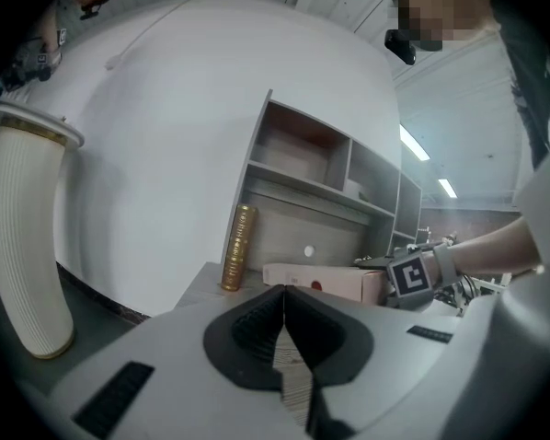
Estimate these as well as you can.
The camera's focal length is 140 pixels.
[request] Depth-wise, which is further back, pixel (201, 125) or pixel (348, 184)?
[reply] pixel (348, 184)
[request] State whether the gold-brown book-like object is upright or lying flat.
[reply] Upright
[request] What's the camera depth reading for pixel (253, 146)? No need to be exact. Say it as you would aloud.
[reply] thirty-six centimetres
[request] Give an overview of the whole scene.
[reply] The camera looks over a dark two-jawed gripper towards a grey shelf unit with open compartments, standing in front of a plain white wall. A gold-brown book-like object and a pale pink box are by the shelf, and a person's arm with a marker-bearing device reaches in from the right. A white ribbed column with gold trim stands on the left, and bright ceiling lights are visible on the upper right.
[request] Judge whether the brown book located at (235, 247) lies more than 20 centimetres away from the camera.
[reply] yes
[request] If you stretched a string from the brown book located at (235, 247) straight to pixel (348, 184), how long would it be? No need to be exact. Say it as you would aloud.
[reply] fifty-two centimetres
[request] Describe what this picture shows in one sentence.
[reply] A wide-angle view past a dark gripper shows a pale surface with a grey shelf unit, a gold-brown book-like object and a pale pink box, while a person's arm wearing a device with a square black-and-white marker reaches in from the right.
